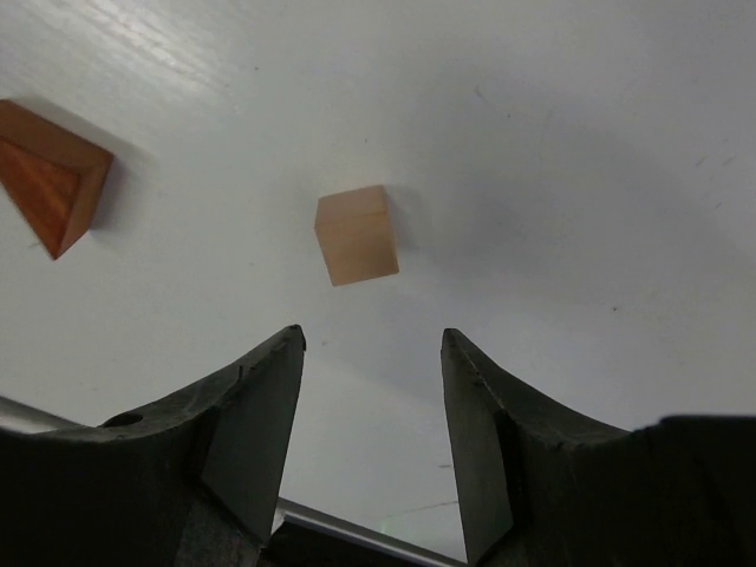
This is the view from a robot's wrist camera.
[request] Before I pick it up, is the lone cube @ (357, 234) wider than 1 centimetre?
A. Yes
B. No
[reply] A.
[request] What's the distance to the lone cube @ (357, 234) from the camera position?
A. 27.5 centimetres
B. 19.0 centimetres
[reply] B.
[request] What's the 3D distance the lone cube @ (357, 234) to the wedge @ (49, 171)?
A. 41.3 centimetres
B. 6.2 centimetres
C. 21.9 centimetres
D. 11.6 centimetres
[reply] D.
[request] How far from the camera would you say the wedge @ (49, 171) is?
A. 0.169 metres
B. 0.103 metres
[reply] A.
